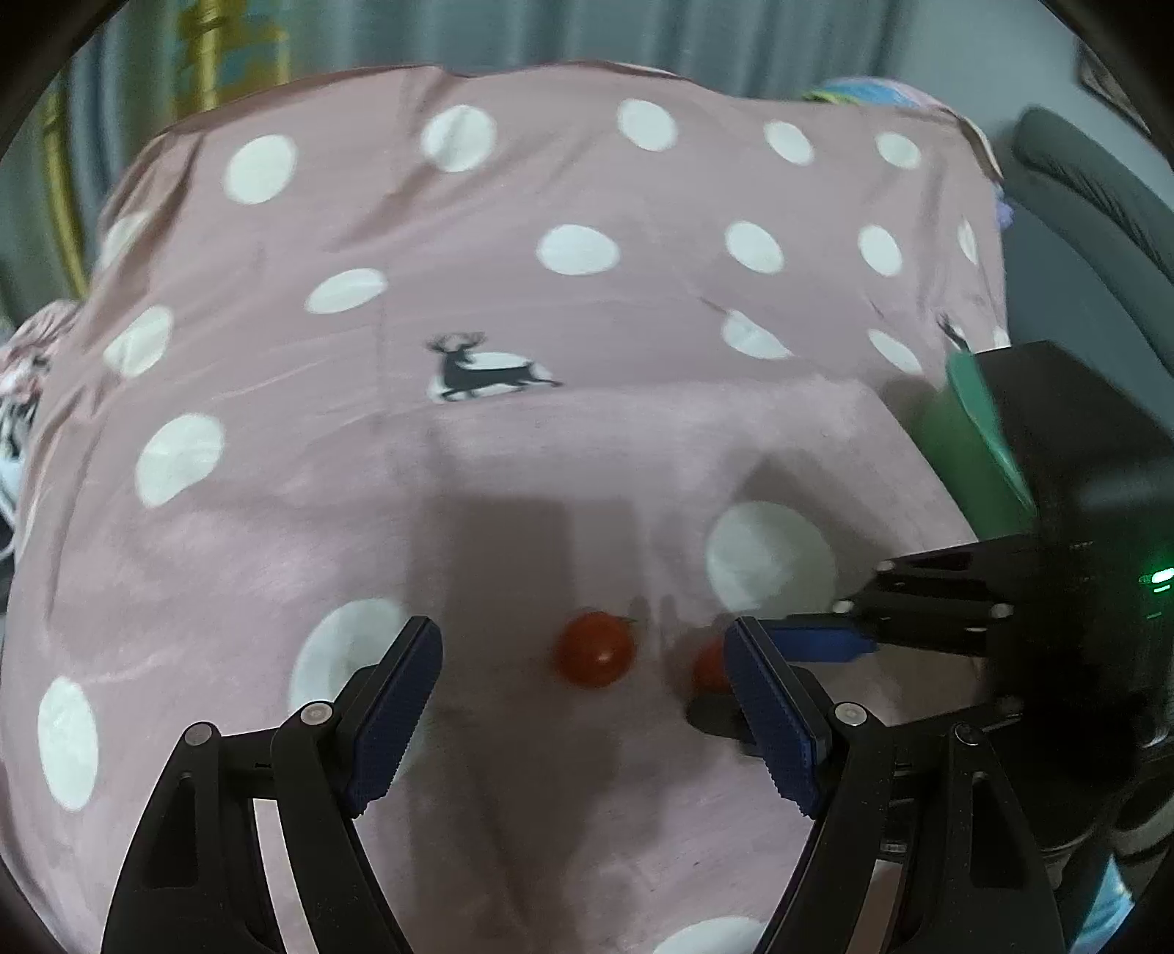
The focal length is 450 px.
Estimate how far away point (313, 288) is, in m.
0.30
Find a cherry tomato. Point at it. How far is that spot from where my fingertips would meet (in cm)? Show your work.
Where the fingertips would meet: at (582, 619), depth ~ 13.1 cm
Cherry tomato: at (596, 650), depth ~ 15.0 cm
Forward = object depth - fingertip depth = 15.0 - 13.1 = 1.9 cm
Right of the fingertips ~ 0.5 cm
Down from the fingertips ~ 1.6 cm
Total distance = sqrt(forward**2 + right**2 + down**2) = sqrt(1.9**2 + 0.5**2 + 1.6**2) = 2.5 cm
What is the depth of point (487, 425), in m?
0.20
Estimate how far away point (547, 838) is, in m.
0.12
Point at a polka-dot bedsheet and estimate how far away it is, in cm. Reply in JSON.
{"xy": [503, 356], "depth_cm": 26.8}
